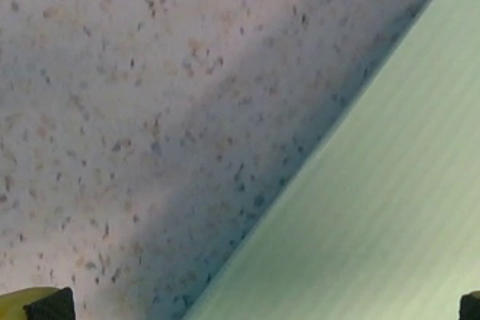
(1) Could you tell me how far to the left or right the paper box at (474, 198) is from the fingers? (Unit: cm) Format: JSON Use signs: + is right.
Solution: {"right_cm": 5.2}
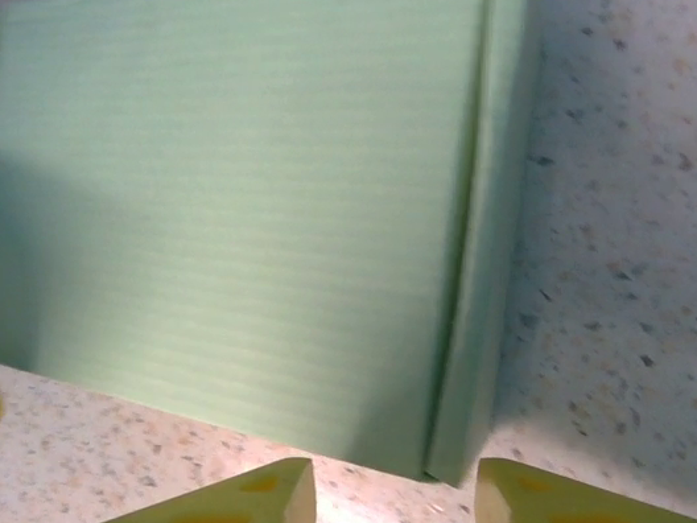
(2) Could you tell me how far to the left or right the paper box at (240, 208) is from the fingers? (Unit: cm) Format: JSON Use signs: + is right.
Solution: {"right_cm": -3.3}
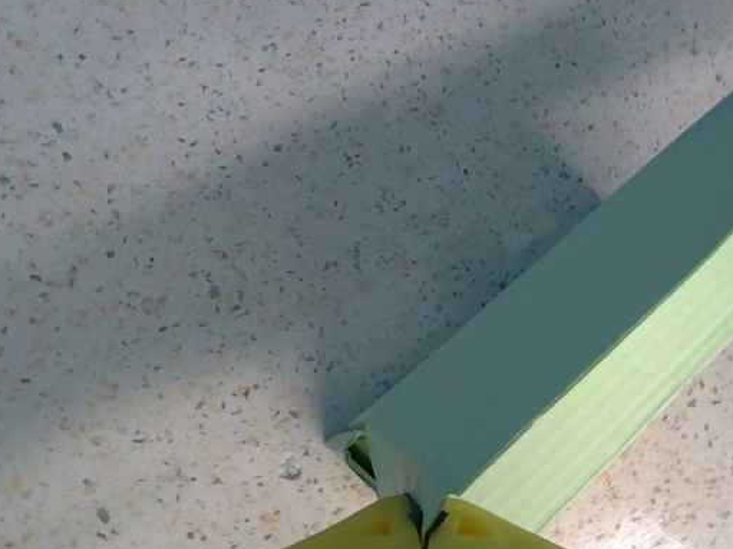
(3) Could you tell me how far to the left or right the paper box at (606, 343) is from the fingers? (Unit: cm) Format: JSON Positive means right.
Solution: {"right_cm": 3.7}
